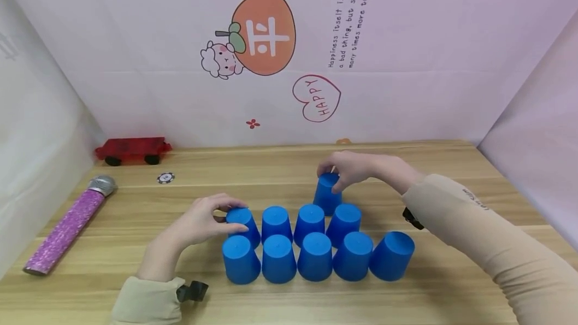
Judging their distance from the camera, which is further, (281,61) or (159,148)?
(159,148)

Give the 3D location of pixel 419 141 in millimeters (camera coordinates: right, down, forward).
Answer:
(360, -63, 730)

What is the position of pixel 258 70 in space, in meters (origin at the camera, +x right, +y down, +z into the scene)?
(-0.066, -0.220, 0.562)

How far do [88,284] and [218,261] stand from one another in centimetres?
21.4

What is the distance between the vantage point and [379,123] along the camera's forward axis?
2.249 ft

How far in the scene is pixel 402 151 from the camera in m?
0.70

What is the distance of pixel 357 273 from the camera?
0.42 metres

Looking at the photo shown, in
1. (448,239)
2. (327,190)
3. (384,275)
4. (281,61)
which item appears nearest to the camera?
(448,239)

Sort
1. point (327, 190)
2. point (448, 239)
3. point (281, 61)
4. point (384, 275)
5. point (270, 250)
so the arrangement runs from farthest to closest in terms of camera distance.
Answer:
point (281, 61), point (327, 190), point (384, 275), point (270, 250), point (448, 239)

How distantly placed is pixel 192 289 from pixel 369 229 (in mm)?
336

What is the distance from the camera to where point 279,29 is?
505 mm

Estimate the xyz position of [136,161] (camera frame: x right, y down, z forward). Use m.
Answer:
(-0.387, -0.004, 0.649)

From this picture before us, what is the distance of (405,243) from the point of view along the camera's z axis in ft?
1.30

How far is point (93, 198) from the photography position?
1.727 feet

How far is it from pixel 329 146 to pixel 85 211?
1.917ft

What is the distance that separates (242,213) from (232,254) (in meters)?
0.08

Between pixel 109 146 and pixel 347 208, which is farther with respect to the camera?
pixel 109 146

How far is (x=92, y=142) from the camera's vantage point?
65.3 cm

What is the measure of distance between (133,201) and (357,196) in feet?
1.60

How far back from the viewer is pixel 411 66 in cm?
56.3

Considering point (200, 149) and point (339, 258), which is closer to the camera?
point (339, 258)

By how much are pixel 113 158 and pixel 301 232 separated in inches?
21.03

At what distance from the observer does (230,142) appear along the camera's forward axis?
0.71 metres
